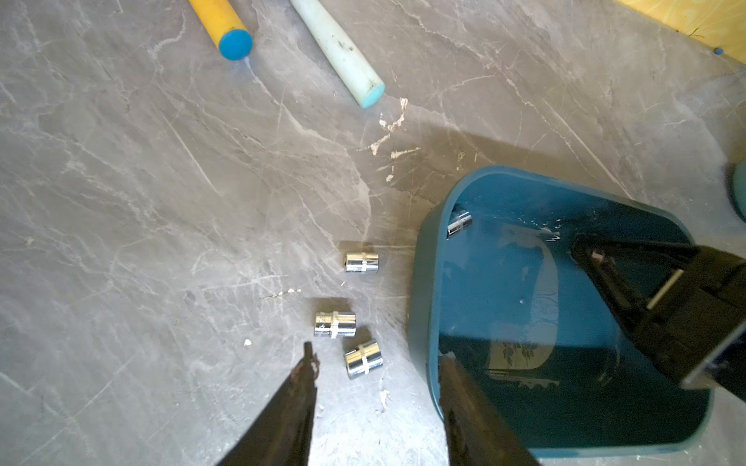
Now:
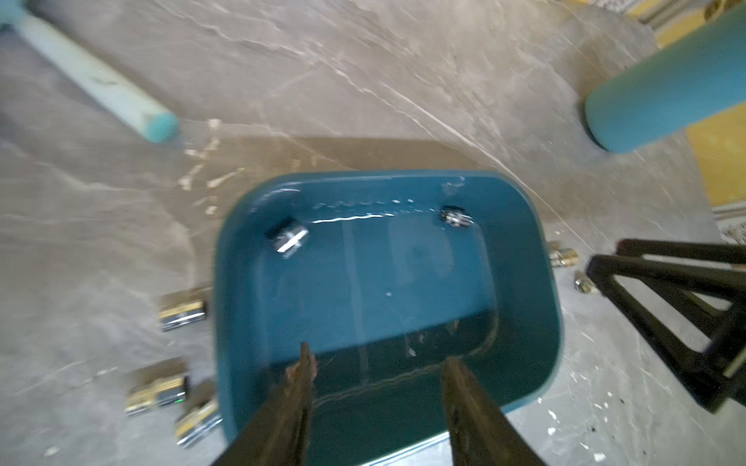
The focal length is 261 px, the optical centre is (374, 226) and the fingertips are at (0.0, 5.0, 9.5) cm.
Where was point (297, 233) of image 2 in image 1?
[463, 218]
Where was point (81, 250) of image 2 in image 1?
[293, 183]
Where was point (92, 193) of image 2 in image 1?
[307, 138]
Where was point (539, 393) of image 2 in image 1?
[673, 448]
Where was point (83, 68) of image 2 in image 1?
[331, 30]
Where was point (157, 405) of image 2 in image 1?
[336, 333]
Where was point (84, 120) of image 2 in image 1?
[312, 75]
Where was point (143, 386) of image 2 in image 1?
[325, 313]
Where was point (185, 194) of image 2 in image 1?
[372, 158]
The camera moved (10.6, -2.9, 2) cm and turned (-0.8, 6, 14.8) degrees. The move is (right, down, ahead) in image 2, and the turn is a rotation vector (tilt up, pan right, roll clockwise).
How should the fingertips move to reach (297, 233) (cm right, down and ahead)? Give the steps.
Match in image 1: (463, 218)
Lens distortion: small
With the camera's turn undone = (463, 218) rotated by (0.8, -6, -14.8) degrees = (429, 196)
Shift in x = 429 - 297 = 132 px
Pixels from centre = 429 - 374 = 55 px
Depth = (focal length × move right - pixels from centre × move ahead) / shift = (261 × 10.6 - 55 × 2) / 132 = (2766.6 - 110) / 132 = 2656.6 / 132 = 20.1 cm
Right of the camera = (x - centre x) × depth / focal length = (297 - 374) × 20.1 / 261 = -5.9 cm
Down from the camera = (y - centre y) × depth / focal length = (233 - 226) × 20.1 / 261 = 0.5 cm
From the fingertips = (right, down, depth) - fingertips = (-5.9, 0.5, 20.1) - (0.0, 5.0, 9.5) = (-5.9, -4.5, 10.6) cm
If I closed now, would that point be between the fingertips? no
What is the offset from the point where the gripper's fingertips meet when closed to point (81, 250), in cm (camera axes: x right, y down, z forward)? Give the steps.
Match in image 1: (293, 183)
Lens distortion: small
With the camera's turn undone = (293, 183) rotated by (0.8, -6, -14.8) degrees = (253, 204)
Shift in x = 253 - 81 = 172 px
Pixels from centre = 253 - 374 = -121 px
Depth = (focal length × move right - pixels from centre × move ahead) / shift = (261 × 10.6 - (-121) × 2) / 172 = (2766.6 - (-242)) / 172 = 3008.6 / 172 = 17.5 cm
Right of the camera = (x - centre x) × depth / focal length = (81 - 374) × 17.5 / 261 = -19.6 cm
Down from the camera = (y - centre y) × depth / focal length = (250 - 226) × 17.5 / 261 = 1.6 cm
From the fingertips = (right, down, depth) - fingertips = (-19.6, 1.6, 17.5) - (0.0, 5.0, 9.5) = (-19.6, -3.4, 8.0) cm
If I closed now, would that point be between the fingertips? no
